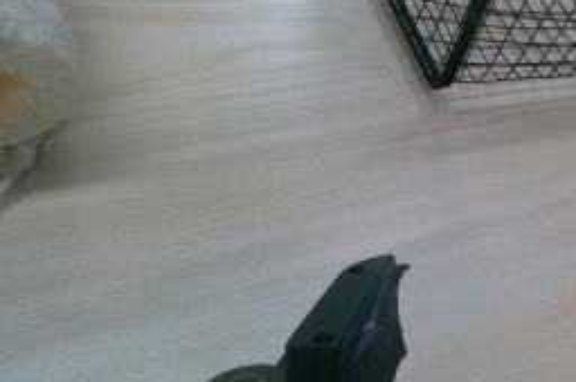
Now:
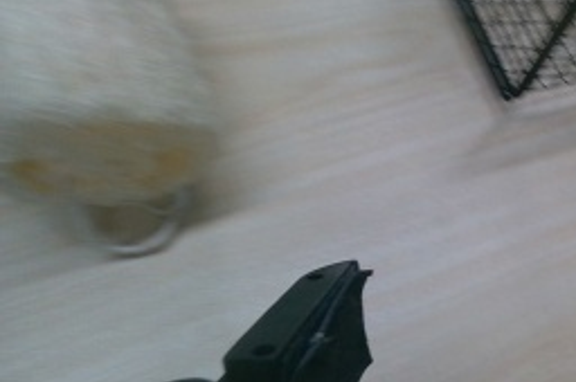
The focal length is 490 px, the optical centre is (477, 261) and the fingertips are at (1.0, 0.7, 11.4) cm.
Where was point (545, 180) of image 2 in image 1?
[477, 173]
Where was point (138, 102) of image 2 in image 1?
out of view
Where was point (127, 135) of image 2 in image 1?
out of view
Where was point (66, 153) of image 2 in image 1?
out of view
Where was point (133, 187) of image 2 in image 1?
out of view
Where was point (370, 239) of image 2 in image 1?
[273, 219]
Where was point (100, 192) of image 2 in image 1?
out of view
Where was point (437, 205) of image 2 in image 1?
[354, 189]
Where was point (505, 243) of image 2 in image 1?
[431, 233]
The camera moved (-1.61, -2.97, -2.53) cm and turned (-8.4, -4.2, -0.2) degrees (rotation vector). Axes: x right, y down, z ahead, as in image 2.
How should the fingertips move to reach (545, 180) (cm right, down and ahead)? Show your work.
Match in image 1: (477, 173)
Lens distortion: small
With the camera's turn undone = (477, 173) rotated by (8.4, 4.2, 0.2) degrees = (514, 96)
Disparity in y = 96 − 180 = -84 px
Pixels from centre = 96 − 261 = -165 px
Depth = (focal length × move down − pixels from centre × move ahead) ÷ disparity = (490 × (-2.97) − (-165) × (-2.53)) ÷ (-84) = (-1455.3 − 417.45) ÷ (-84) = -1872.75 ÷ (-84) = 22.3 cm
Right of the camera = (x − centre x) × depth ÷ focal length = (545 − 477) × 22.3 ÷ 490 = 3.1 cm
Down from the camera = (y − centre y) × depth ÷ focal length = (180 − 261) × 22.3 ÷ 490 = -3.7 cm
Offset = (right, down, depth) − fingertips = (3.1, -3.7, 22.3) − (1.0, 0.7, 11.4) = (2.1, -4.4, 10.9) cm
Between the fingers? no
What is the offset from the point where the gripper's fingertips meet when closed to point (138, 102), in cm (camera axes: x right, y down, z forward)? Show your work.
Match in image 1: out of view, so can't triangulate
Depth by eye ≈ 12.4 cm
Right of the camera = (x − centre x) × depth ÷ focal length = (138 − 477) × 12.4 ÷ 490 = -8.6 cm
Down from the camera = (y − centre y) × depth ÷ focal length = (102 − 261) × 12.4 ÷ 490 = -4.0 cm
Offset = (right, down, depth) − fingertips = (-8.6, -4.0, 12.4) − (1.0, 0.7, 11.4) = (-9.6, -4.7, 1.0) cm
Between the fingers? no
